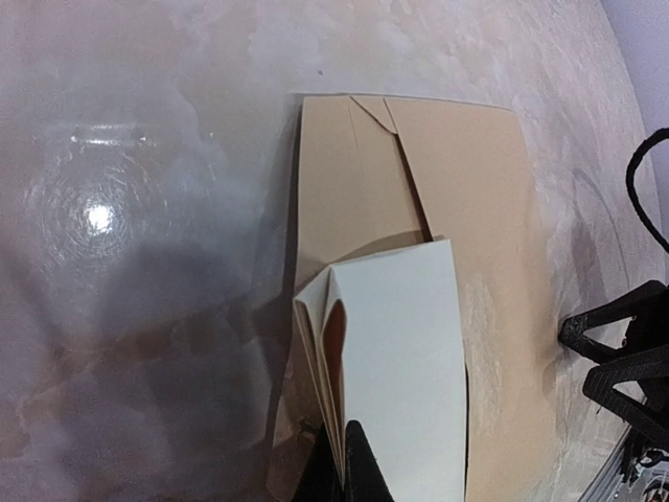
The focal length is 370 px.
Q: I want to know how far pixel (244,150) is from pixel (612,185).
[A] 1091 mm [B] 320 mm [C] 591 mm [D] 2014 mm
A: [B]
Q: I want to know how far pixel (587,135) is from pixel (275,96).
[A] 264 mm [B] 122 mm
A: [A]
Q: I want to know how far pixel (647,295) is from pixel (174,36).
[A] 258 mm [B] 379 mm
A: [A]
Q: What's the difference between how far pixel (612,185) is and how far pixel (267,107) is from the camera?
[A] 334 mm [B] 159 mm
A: [B]
